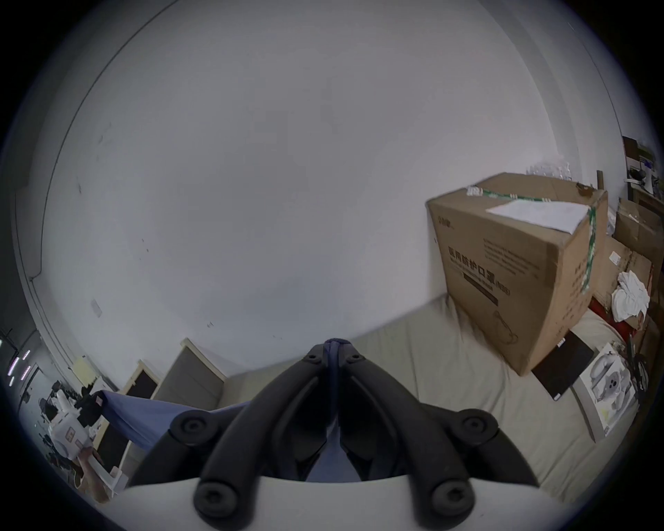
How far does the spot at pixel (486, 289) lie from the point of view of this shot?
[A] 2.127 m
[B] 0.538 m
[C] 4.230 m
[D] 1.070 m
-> B
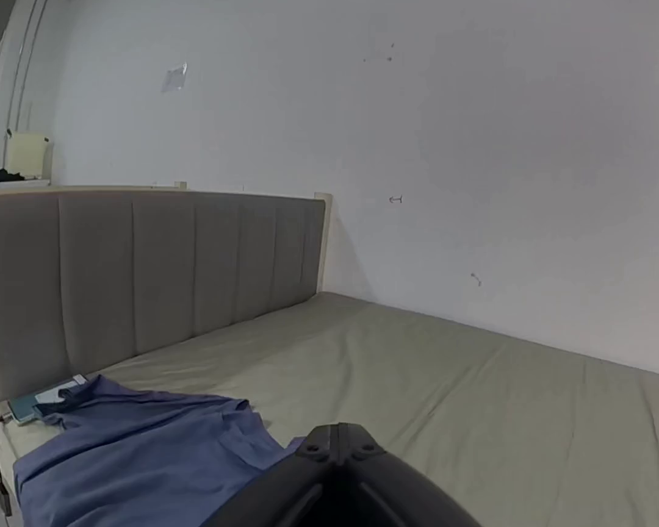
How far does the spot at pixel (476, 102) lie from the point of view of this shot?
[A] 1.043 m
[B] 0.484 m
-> A
